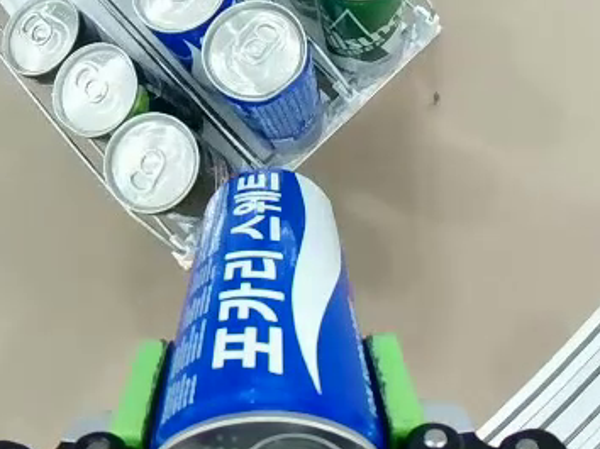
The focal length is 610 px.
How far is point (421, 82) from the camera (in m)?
0.418
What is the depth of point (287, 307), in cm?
13.0
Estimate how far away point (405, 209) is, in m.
0.408
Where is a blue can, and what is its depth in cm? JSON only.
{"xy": [270, 444], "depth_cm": 10.3}
